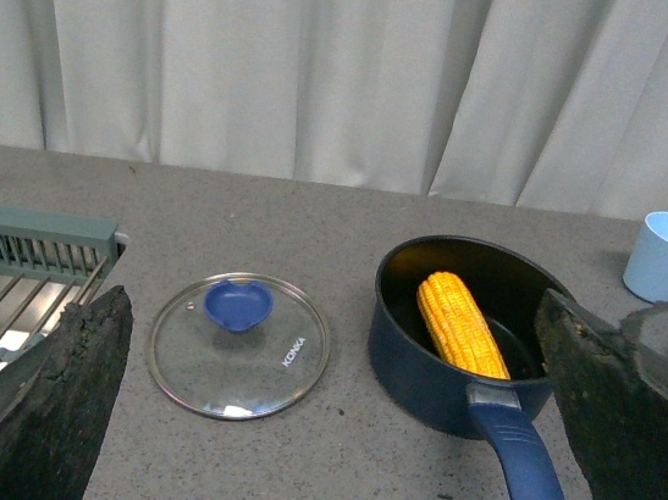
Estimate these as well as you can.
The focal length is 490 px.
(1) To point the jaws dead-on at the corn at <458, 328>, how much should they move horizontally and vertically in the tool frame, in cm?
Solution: The alignment correction needed for the corn at <458, 328> in gripper coordinates is 13.4cm right and 21.6cm down.
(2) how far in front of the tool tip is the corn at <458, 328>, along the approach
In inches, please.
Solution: To be level with the corn at <458, 328>, the gripper must still advance 8.8in.
